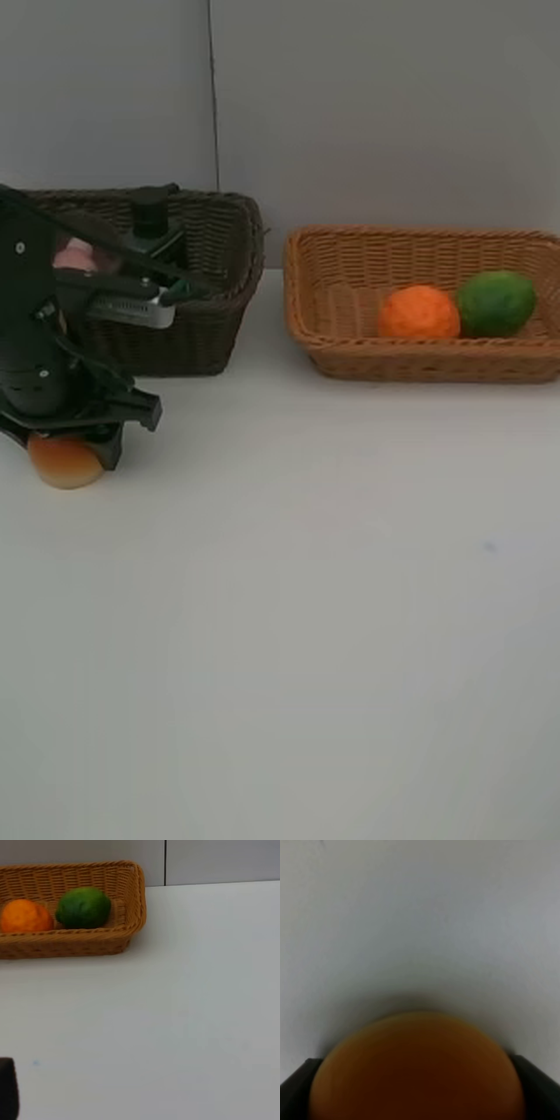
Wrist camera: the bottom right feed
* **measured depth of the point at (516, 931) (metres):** 0.129
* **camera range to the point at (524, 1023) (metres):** 0.137
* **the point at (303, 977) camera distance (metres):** 0.132
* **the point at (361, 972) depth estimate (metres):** 0.132
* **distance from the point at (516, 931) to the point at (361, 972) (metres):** 0.058
